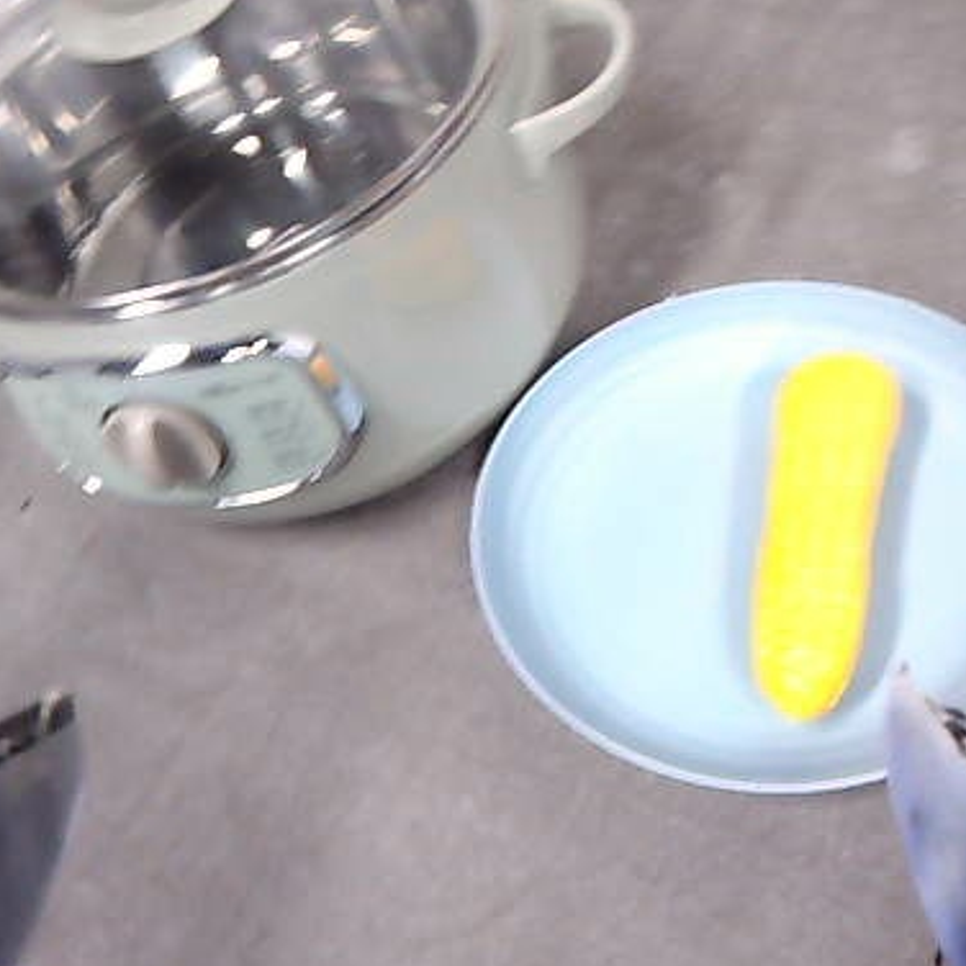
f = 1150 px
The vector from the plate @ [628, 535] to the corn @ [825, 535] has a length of 77 millimetres.
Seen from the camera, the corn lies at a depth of 365 millimetres.
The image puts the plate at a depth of 417 millimetres.
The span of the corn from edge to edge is 35 millimetres.
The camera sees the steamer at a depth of 374 millimetres.
